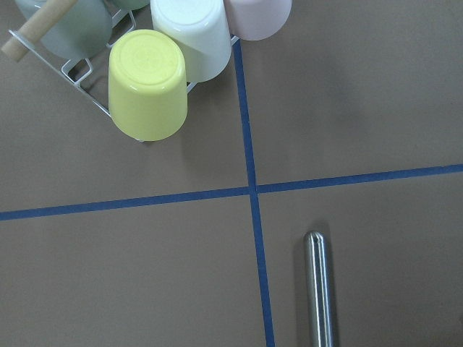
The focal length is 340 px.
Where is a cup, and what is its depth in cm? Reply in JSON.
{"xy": [148, 106], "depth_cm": 26.9}
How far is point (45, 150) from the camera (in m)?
0.408
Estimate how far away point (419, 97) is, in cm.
41.7
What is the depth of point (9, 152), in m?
0.407
